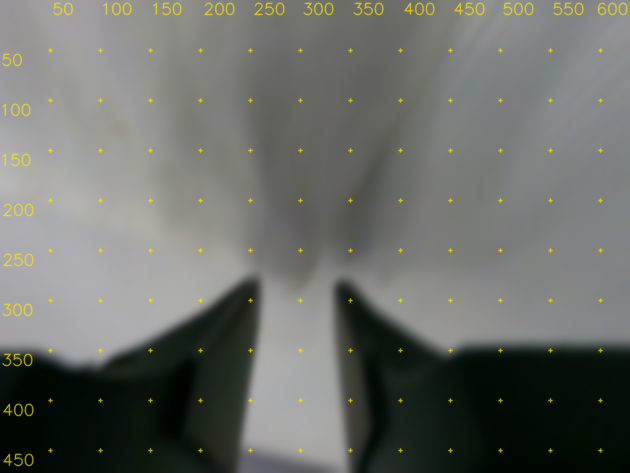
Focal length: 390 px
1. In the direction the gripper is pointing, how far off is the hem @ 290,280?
Approximately 1.2 cm.
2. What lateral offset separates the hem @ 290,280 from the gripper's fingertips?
0.3 cm to the left.
